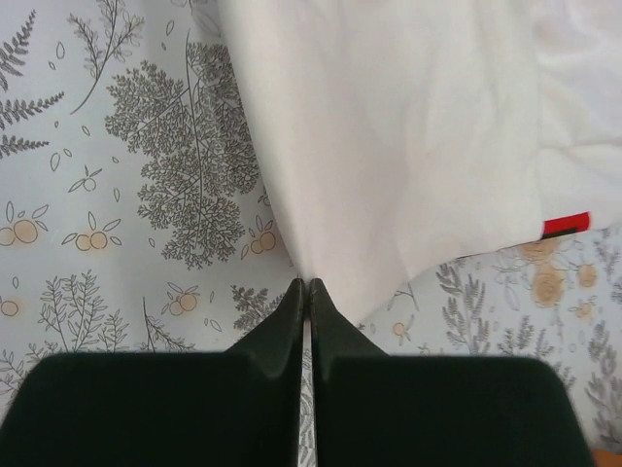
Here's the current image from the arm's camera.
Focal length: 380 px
The distance from the camera to the spot at pixel x=340, y=53 is 22.1 cm.
Comparing the spot at pixel x=505, y=266 with the spot at pixel x=161, y=210, the nearer to the camera is the spot at pixel x=161, y=210.
Measured from the camera, the farther of the spot at pixel x=604, y=327 and the spot at pixel x=120, y=150 is the spot at pixel x=604, y=327.
Between the spot at pixel x=60, y=177 and the spot at pixel x=495, y=201, the nearer to the camera turns out to be the spot at pixel x=60, y=177.
A string stretched from the spot at pixel x=604, y=327 to the spot at pixel x=60, y=177 would measure 39.7 cm.
The straight-line distance between the spot at pixel x=505, y=266 and the spot at pixel x=161, y=210 is 23.8 cm.
